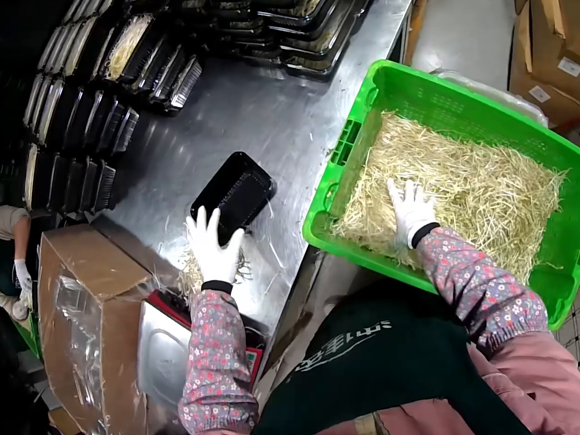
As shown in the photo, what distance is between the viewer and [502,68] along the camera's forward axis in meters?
1.116

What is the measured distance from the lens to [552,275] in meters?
0.427

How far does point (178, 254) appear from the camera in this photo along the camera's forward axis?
2.302 ft

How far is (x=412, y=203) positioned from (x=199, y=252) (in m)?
0.442

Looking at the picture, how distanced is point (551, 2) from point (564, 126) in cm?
73.8

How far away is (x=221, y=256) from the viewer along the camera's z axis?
520 mm

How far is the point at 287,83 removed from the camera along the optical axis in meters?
0.641

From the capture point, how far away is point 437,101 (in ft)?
1.734

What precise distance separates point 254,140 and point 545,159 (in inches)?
28.03

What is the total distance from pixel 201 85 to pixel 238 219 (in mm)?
407

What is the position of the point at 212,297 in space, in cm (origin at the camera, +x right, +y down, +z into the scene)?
(-13.6, 13.6, 46.8)

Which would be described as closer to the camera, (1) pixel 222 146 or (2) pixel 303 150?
(2) pixel 303 150

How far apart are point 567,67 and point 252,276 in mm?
1395

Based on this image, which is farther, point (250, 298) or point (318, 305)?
point (318, 305)

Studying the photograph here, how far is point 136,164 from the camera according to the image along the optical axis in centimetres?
78.2

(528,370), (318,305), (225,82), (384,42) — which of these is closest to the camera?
(528,370)

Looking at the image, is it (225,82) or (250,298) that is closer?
(250,298)

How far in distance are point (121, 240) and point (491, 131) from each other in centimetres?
106.1

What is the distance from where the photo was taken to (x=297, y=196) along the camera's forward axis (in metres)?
0.611

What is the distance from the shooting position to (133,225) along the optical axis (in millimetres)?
761

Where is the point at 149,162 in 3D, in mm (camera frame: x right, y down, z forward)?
(-425, -155, 770)

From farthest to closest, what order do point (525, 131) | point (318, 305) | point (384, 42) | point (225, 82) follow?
point (318, 305) → point (225, 82) → point (384, 42) → point (525, 131)

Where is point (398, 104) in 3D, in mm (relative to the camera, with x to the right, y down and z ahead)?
(257, -278, 626)
